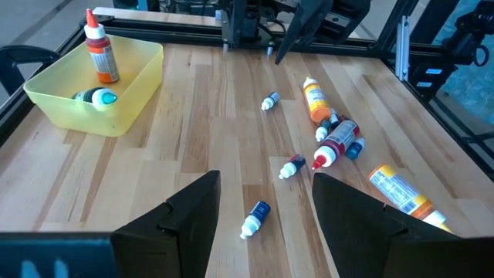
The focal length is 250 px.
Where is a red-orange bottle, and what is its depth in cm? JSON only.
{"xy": [96, 41], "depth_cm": 38.8}
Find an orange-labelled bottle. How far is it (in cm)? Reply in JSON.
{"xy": [319, 110], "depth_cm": 43.6}
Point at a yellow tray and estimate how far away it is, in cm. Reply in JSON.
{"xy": [67, 77], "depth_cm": 38.5}
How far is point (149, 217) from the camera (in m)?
0.06
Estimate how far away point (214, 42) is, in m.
0.60
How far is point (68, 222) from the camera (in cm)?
27.5
